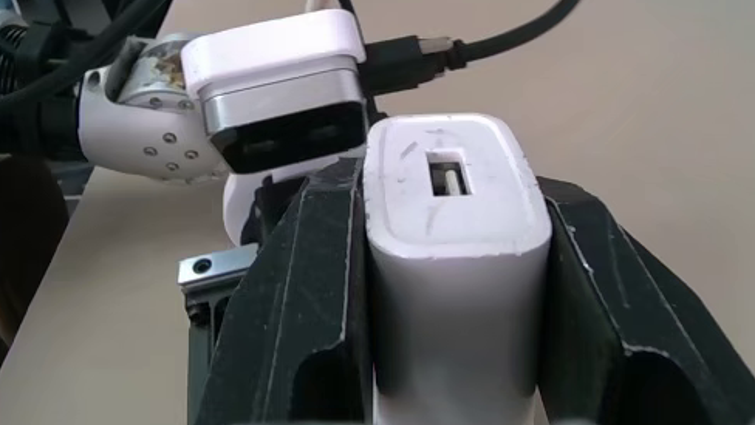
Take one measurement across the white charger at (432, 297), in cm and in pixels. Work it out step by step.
Physical size ≈ 2.0 cm
Endpoints: (374, 299), (540, 294)
Apparent size = √((540 − 374)² + (299 − 294)²) = 166 px
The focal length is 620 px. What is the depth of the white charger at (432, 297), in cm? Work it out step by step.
Distance = focal length × physical size / apparent size = 620 × 2.0 / 166 = 7.5 cm
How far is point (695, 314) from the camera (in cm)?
6.3
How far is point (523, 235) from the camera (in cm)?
7.1
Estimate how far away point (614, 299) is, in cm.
6.3
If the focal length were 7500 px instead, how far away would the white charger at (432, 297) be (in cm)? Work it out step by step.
Distance = focal length × physical size / apparent size = 7500 × 2.0 / 166 = 90.4 cm
